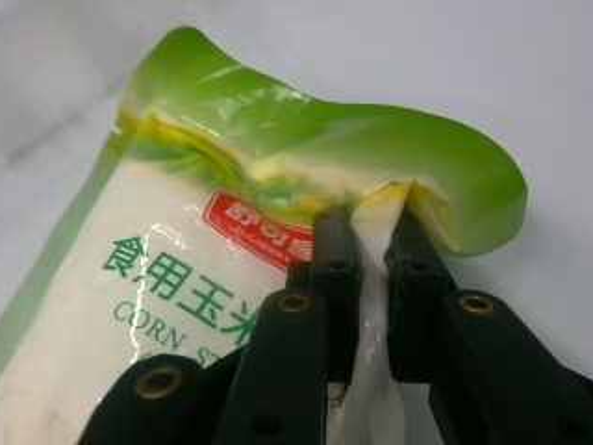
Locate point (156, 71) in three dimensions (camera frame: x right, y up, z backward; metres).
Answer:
(-0.051, 0.056, -0.152)

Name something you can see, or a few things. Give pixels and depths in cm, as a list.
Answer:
- corn starch bag [208, 279]: 9.3 cm

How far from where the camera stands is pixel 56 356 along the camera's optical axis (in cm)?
8.9

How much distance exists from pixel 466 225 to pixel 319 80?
114 millimetres

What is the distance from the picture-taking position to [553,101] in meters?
0.17

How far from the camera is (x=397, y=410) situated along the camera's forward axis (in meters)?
0.08

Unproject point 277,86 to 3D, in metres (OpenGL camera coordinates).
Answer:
(-0.007, 0.052, -0.153)

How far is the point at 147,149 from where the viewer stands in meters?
0.12

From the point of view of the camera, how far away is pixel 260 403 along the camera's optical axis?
52 mm

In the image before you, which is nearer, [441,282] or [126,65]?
[441,282]

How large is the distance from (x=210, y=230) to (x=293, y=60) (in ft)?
0.41

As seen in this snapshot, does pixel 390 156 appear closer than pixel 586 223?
Yes

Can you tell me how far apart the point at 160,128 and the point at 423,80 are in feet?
0.39

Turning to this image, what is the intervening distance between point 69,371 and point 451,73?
18.3 centimetres

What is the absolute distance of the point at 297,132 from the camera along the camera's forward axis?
0.432ft

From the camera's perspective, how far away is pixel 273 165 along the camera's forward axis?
11.9 cm

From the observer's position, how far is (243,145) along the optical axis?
131 mm

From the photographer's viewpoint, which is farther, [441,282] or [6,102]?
[6,102]
